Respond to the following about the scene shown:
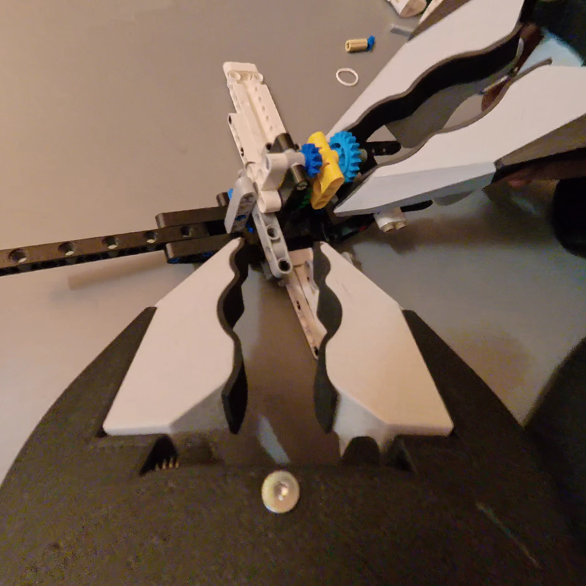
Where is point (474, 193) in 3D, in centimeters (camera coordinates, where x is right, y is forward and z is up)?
(12.6, 21.9, 7.0)

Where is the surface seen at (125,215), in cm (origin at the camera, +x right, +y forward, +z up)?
(-8.9, 16.4, 4.2)

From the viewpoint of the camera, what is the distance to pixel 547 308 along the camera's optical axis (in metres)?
0.201

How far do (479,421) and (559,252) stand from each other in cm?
21.5

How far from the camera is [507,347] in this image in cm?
18.7

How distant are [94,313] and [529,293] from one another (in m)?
0.247

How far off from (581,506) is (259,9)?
35.4 cm

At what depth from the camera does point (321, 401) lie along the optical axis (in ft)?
0.262

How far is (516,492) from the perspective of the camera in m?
0.057

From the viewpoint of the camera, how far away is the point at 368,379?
75 mm

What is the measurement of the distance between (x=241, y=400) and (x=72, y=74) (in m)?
0.228

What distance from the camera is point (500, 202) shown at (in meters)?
0.221

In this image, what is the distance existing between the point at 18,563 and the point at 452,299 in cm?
19.8

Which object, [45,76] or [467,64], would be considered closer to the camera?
[467,64]

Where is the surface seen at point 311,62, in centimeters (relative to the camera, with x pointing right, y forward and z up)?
(1.4, 22.7, 17.2)

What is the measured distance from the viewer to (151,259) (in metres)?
0.160

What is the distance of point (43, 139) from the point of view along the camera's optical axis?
0.167 metres

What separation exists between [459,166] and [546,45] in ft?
0.228

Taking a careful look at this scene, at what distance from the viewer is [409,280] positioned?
0.187 m
